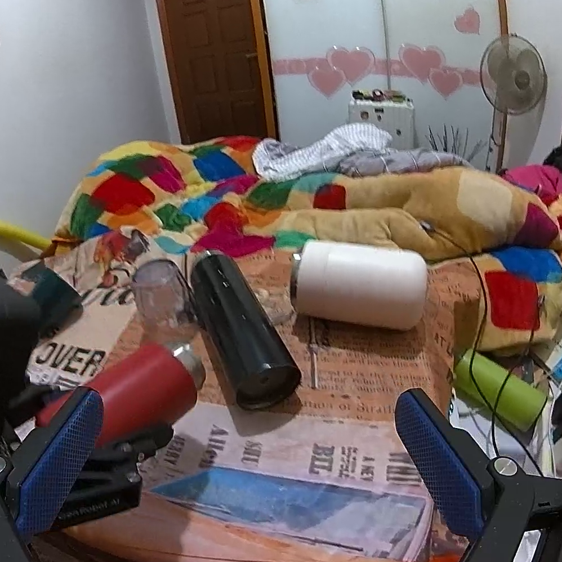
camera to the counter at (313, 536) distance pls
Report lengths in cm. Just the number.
22.0
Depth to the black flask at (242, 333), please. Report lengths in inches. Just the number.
12.6
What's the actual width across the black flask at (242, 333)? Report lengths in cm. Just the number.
6.1
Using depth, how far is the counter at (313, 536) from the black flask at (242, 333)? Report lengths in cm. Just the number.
19.1
